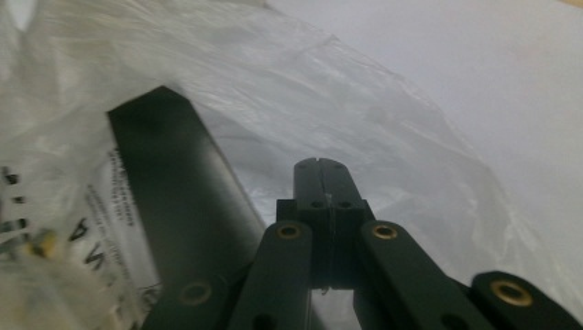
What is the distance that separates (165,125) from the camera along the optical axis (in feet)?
0.551

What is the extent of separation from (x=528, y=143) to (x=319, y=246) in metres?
0.202

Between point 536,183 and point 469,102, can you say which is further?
point 469,102

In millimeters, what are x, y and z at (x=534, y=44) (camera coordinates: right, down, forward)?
(209, -103, 255)

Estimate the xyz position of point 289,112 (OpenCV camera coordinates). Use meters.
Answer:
(-0.001, -0.040, 0.230)

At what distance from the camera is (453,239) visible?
17.2 cm

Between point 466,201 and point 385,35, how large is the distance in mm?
175

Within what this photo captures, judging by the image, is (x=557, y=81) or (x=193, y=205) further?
(x=557, y=81)

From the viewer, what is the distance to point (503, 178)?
19.2 centimetres

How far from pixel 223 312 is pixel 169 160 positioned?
0.114m

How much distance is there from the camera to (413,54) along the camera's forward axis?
0.865ft

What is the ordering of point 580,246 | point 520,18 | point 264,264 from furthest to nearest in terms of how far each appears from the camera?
1. point 520,18
2. point 580,246
3. point 264,264

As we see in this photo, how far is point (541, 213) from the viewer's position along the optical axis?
17.7 centimetres

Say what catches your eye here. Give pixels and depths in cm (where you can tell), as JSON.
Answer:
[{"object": "box", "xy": [179, 186], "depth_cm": 13.5}, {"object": "crumpled film", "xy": [358, 103]}]

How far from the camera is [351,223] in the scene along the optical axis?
7.9 centimetres

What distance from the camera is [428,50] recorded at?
0.264m

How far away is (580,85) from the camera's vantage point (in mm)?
226

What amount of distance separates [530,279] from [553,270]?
1.4 cm
